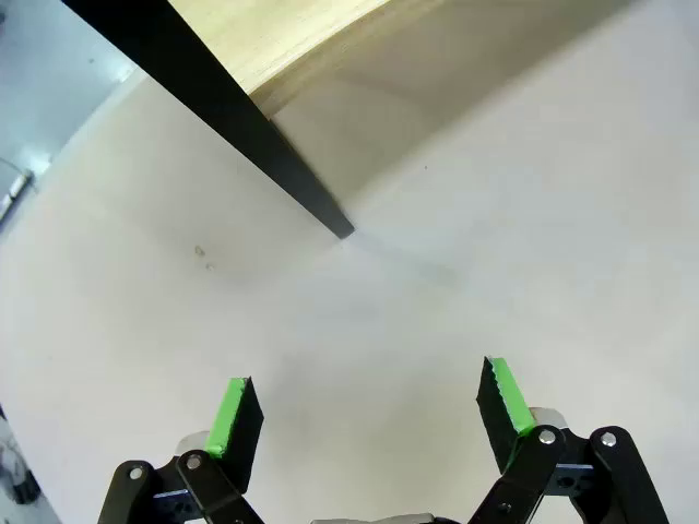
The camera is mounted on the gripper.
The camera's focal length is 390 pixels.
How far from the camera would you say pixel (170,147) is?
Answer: 26.0 centimeters
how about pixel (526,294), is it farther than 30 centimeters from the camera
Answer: no
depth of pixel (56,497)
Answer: 22.5 centimeters
